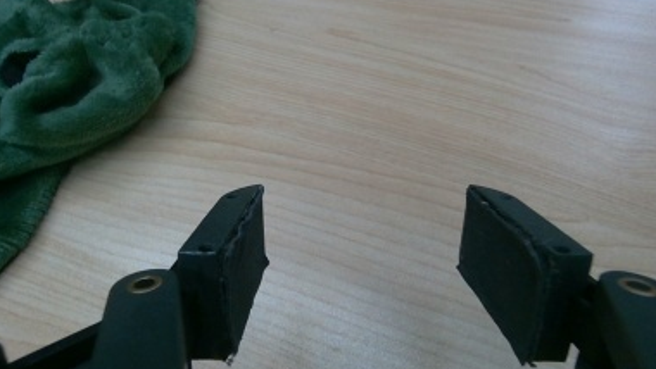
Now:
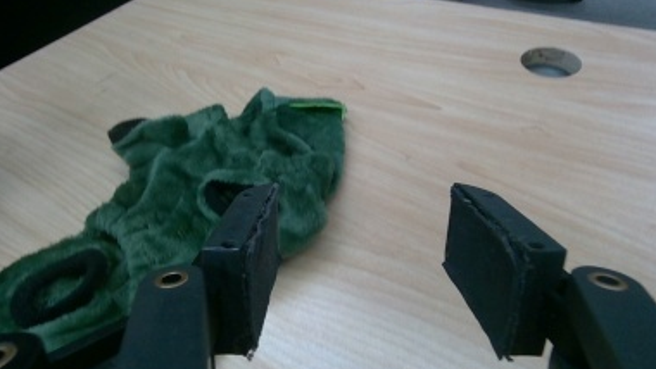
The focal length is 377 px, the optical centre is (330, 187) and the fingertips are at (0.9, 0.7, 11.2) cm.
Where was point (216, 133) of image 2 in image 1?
[30, 15]
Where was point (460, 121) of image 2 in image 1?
out of view
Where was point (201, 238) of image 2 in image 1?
out of view
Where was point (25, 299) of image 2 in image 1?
out of view
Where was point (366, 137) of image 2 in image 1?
[226, 14]
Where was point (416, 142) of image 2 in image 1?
[283, 14]
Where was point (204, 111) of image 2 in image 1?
out of view
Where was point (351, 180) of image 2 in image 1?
[205, 56]
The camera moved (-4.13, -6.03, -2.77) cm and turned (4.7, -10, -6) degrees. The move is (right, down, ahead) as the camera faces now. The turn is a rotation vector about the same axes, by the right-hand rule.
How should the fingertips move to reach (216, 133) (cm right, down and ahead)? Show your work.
Same point in image 1: (30, 15)
Lens distortion: small
Without the rotation = (30, 15) rotated by (-4.7, 10, 6) degrees = (147, 44)
Parallax in y = 44 − 133 = -89 px
Pixels from centre = 44 − 187 = -143 px
Depth = (focal length × move down − pixels from centre × move ahead) / parallax = (377 × (-6.03) − (-143) × (-2.77)) / (-89) = (-2273.31 − 396.11) / (-89) = -2669.42 / (-89) = 30.0 cm
Right of the camera = (x − centre x) × depth / focal length = (216 − 330) × 30.0 / 377 = -9.1 cm
Down from the camera = (y − centre y) × depth / focal length = (133 − 187) × 30.0 / 377 = -4.3 cm
From the fingertips = (right, down, depth) − fingertips = (-9.1, -4.3, 30.0) − (0.9, 0.7, 11.2) = (-10.0, -5.0, 18.8) cm
Between the fingers? no
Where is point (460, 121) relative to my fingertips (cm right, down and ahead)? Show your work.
Same point in image 1: out of view, so can't triangulate
Depth ≈ 29.6 cm
Right of the camera = (x − centre x) × depth / focal length = (460 − 330) × 29.6 / 377 = 10.2 cm
Down from the camera = (y − centre y) × depth / focal length = (121 − 187) × 29.6 / 377 = -5.2 cm
From the fingertips = (right, down, depth) − fingertips = (10.2, -5.2, 29.6) − (0.9, 0.7, 11.2) = (9.3, -5.9, 18.4) cm
Between the fingers? no
